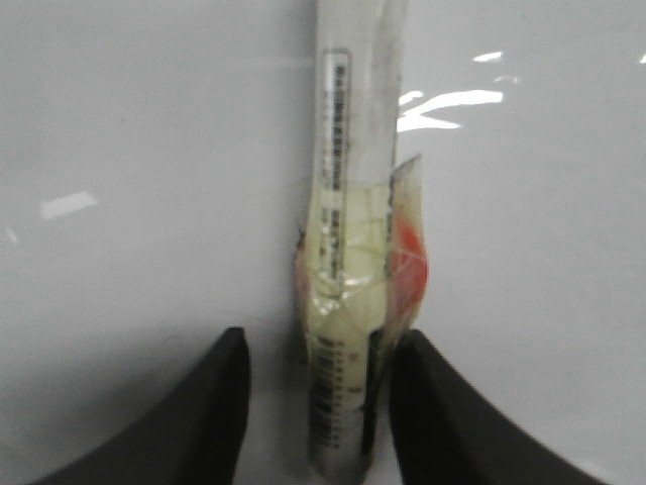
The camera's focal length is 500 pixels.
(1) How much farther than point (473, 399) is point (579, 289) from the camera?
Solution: 40 millimeters
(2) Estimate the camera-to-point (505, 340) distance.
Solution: 127 millimeters
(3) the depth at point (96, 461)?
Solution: 65 millimeters
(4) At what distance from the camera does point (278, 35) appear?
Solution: 107 millimeters
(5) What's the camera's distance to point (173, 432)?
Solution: 72 millimeters
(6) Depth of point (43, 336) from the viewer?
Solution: 121 millimeters
